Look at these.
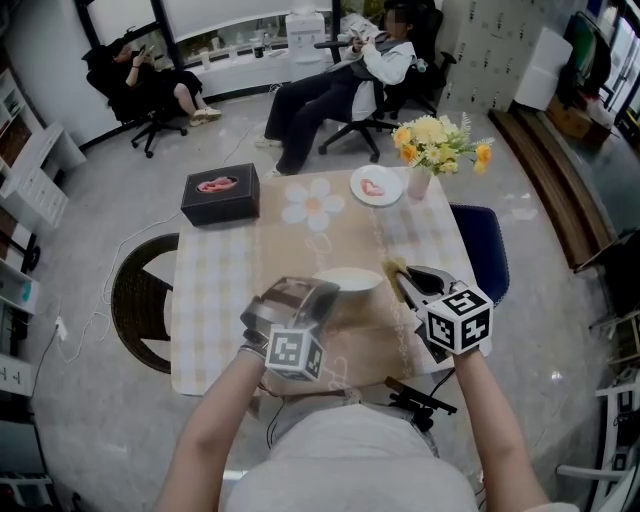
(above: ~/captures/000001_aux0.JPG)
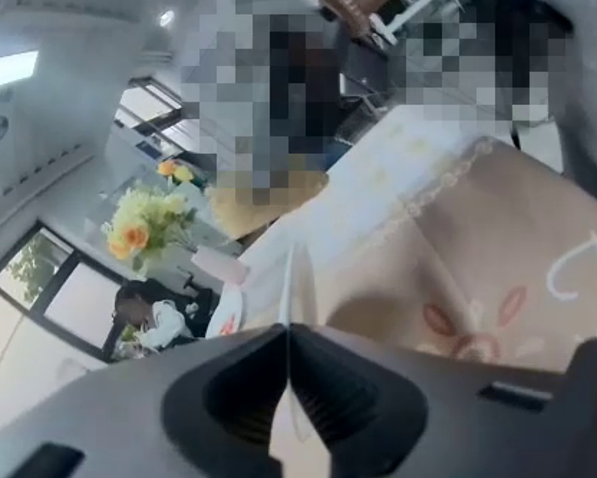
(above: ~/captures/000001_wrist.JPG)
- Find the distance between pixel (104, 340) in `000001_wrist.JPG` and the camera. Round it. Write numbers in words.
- Sixty-four inches
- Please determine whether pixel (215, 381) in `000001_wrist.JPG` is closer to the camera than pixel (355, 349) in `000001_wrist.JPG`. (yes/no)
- Yes
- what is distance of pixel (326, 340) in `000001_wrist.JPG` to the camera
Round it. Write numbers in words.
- Four inches
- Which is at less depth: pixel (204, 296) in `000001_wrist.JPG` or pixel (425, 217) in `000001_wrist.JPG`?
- Pixel (425, 217) in `000001_wrist.JPG`
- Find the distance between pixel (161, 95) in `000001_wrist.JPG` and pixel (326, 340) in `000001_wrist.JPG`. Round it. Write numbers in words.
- One hundred eighty-seven inches
